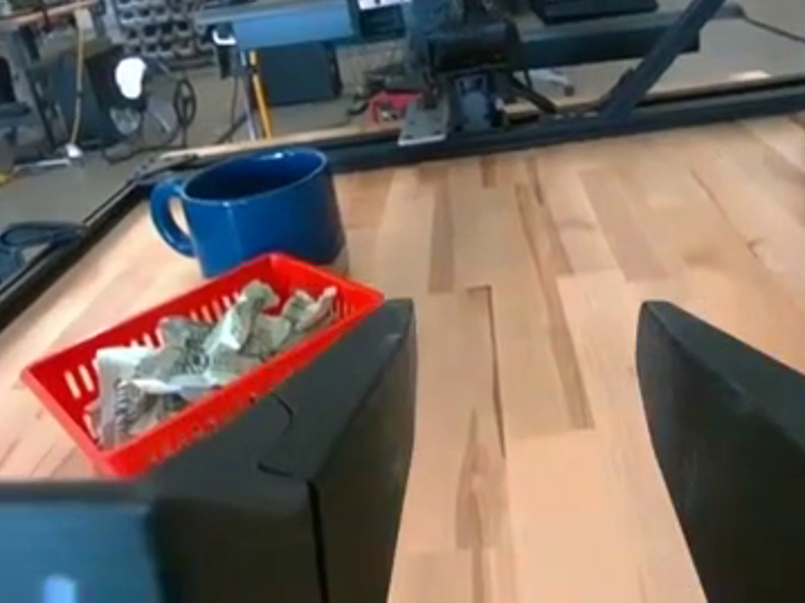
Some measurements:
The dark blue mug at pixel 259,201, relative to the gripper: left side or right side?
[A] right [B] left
[B]
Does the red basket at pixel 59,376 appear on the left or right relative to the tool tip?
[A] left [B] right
[A]
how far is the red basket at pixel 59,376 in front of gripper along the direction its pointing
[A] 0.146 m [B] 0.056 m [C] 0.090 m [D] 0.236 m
[D]
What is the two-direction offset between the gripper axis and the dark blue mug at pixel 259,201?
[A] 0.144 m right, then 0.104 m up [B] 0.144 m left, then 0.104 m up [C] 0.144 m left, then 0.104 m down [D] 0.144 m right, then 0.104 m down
[C]
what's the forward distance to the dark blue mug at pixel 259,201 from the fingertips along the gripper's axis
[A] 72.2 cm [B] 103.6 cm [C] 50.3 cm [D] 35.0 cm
[D]
